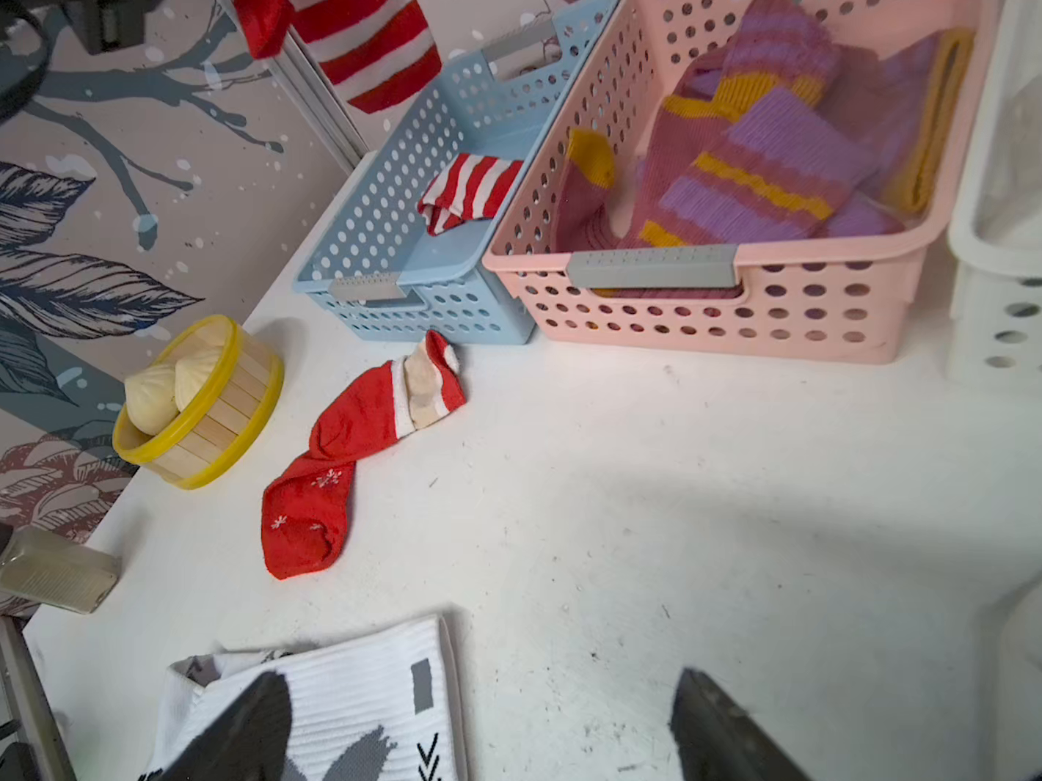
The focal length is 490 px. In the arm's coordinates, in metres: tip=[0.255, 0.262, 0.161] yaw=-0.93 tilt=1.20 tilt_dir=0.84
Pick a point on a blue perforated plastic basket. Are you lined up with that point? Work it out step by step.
Blue perforated plastic basket: at (398, 280)
Going straight down, the gripper lands at: (652, 777)
Error right in the image ≈ -0.091 m
Error up in the image ≈ 0.250 m
Image right, in the arm's axes = (cos(yaw), sin(yaw)) = (cos(-0.93), sin(-0.93)) = (0.598, -0.802)
Image up, in the arm's axes = (-sin(yaw), cos(yaw)) = (0.802, 0.598)
Move = error right · image right + error up · image up = -0.091 · (0.598, -0.802) + 0.250 · (0.802, 0.598) = (0.146, 0.222) m
New position = tip + move = (0.255, 0.262) + (0.146, 0.222) = (0.401, 0.484) m
Length of the move = √(0.146² + 0.222²) = 0.266 m
Lined up (within 0.02 m)? 0.266 ≥ 0.02, so no
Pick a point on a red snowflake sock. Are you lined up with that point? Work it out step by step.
Red snowflake sock: at (403, 393)
Going straight down, the gripper lands at: (652, 777)
Error right in the image ≈ -0.137 m
Error up in the image ≈ 0.236 m
Image right, in the arm's axes = (cos(yaw), sin(yaw)) = (cos(-0.93), sin(-0.93)) = (0.598, -0.802)
Image up, in the arm's axes = (-sin(yaw), cos(yaw)) = (0.802, 0.598)
Move = error right · image right + error up · image up = -0.137 · (0.598, -0.802) + 0.236 · (0.802, 0.598) = (0.107, 0.251) m
New position = tip + move = (0.255, 0.262) + (0.107, 0.251) = (0.362, 0.513) m
Length of the move = √(0.107² + 0.251²) = 0.273 m
Lined up (within 0.02 m)? 0.273 ≥ 0.02, so no
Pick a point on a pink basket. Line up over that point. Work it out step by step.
Pink basket: at (829, 292)
Going straight down, the gripper lands at: (652, 777)
Error right in the image ≈ 0.120 m
Error up in the image ≈ 0.150 m
Image right, in the arm's axes = (cos(yaw), sin(yaw)) = (cos(-0.93), sin(-0.93)) = (0.598, -0.802)
Image up, in the arm's axes = (-sin(yaw), cos(yaw)) = (0.802, 0.598)
Move = error right · image right + error up · image up = 0.120 · (0.598, -0.802) + 0.150 · (0.802, 0.598) = (0.192, -0.007) m
New position = tip + move = (0.255, 0.262) + (0.192, -0.007) = (0.447, 0.255) m
Length of the move = √(0.192² + (-0.007)²) = 0.192 m
Lined up to begin with (within 0.02 m)? 0.192 ≥ 0.02, so no
